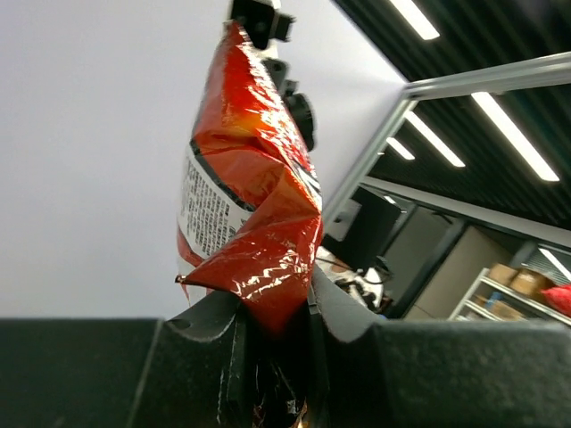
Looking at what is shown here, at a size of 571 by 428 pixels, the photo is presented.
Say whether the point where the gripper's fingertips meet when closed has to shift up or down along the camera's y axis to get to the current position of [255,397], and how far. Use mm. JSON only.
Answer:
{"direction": "down", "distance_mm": 35}

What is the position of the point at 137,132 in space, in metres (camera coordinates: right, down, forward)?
(-0.264, -0.150, 0.613)

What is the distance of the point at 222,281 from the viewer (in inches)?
3.87

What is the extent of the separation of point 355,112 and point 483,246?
136.26 inches

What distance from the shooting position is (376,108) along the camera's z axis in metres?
0.78

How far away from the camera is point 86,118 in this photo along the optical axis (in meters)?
0.58

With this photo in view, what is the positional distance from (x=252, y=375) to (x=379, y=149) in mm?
744

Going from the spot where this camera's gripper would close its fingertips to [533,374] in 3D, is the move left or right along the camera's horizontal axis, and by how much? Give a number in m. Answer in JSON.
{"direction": "right", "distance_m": 0.024}

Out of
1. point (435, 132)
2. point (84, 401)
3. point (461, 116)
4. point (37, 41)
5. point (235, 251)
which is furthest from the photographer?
point (435, 132)

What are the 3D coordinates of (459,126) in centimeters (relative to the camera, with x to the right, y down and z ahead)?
(139.6, -73.9, 279.9)

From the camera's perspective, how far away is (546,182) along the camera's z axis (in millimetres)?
2689

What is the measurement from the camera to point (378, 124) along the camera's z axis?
794 millimetres

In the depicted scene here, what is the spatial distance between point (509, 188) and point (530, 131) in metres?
0.81

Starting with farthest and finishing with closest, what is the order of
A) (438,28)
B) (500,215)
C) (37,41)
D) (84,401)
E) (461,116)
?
(500,215) > (461,116) > (438,28) > (37,41) > (84,401)

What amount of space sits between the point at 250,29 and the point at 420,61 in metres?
2.33

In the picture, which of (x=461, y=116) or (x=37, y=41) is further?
(x=461, y=116)

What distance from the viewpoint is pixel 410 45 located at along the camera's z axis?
7.314ft

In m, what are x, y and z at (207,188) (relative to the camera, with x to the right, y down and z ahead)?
(-0.032, -0.011, 0.139)

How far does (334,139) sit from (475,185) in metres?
3.13

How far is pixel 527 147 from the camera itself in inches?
96.76

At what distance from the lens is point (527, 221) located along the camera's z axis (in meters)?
3.21

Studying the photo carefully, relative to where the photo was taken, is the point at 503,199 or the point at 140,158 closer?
the point at 140,158

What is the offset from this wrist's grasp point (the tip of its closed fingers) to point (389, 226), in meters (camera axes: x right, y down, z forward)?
(0.259, 0.003, 0.722)

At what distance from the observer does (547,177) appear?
2.60 meters

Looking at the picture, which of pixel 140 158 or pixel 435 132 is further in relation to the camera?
pixel 435 132

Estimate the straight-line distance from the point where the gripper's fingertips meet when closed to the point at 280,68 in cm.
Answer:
22.7

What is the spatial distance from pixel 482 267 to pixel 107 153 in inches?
149.21
